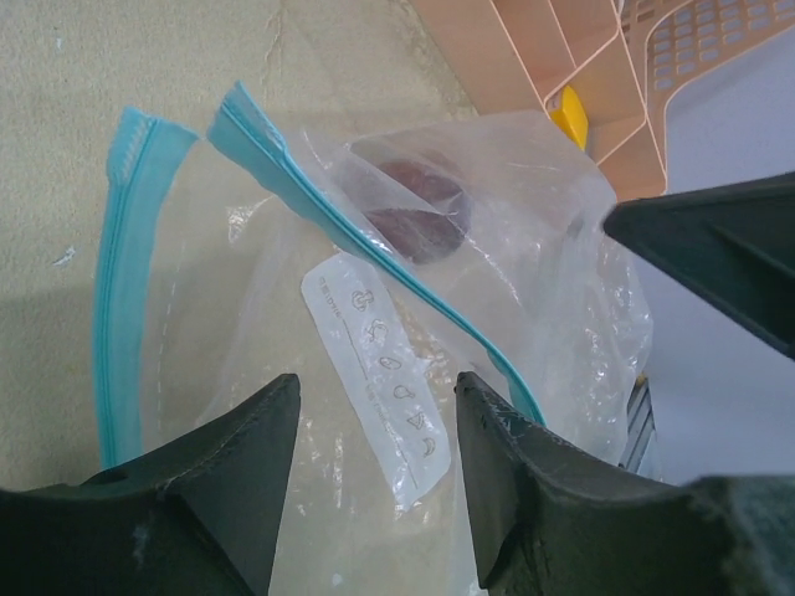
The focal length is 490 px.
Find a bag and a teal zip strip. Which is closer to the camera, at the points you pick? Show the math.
Bag: at (399, 230), depth ≈ 23.2 cm
Teal zip strip: at (150, 148), depth ≈ 14.8 cm
Compare the depths: 14.8 < 23.2
Closer: teal zip strip
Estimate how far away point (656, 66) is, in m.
0.50
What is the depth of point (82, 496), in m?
0.06
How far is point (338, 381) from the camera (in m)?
0.20
